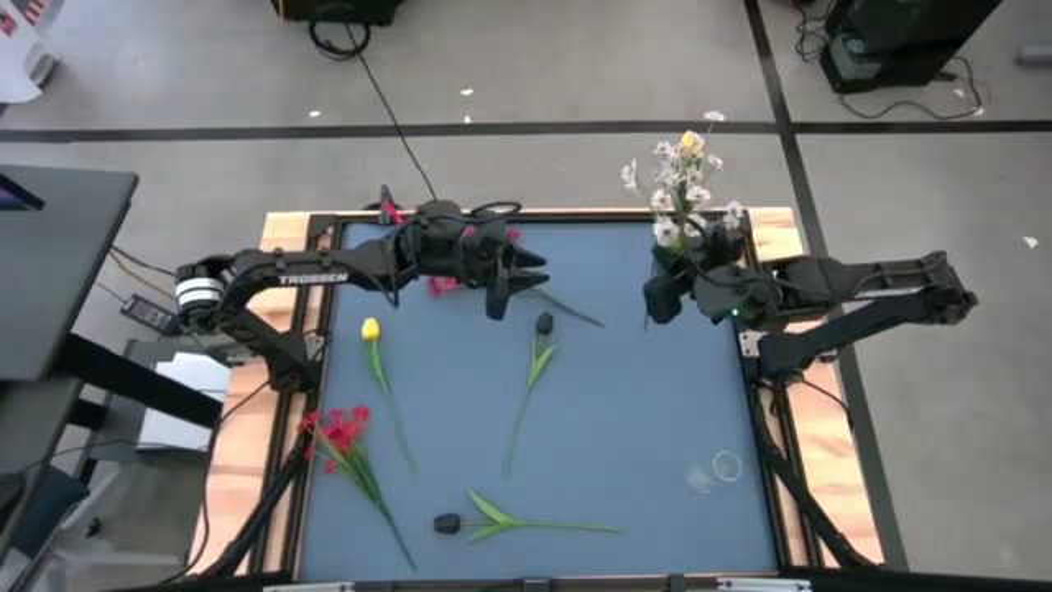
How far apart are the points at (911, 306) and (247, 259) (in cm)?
92.2
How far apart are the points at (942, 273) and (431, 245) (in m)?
0.67
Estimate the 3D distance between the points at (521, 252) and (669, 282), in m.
0.24
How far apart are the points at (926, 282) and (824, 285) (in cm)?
14.9
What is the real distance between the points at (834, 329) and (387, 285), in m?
0.71
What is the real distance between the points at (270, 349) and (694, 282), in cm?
67.2
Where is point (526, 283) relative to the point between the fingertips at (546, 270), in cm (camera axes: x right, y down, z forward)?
-3.2, 2.2, -2.5
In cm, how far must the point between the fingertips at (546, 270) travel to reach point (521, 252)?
4.9
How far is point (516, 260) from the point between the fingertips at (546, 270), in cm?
5.2
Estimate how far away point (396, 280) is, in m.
0.76
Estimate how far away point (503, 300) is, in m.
0.75
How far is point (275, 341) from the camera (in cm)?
85.8
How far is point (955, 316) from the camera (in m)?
0.71
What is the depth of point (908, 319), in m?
0.76
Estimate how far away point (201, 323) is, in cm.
68.0
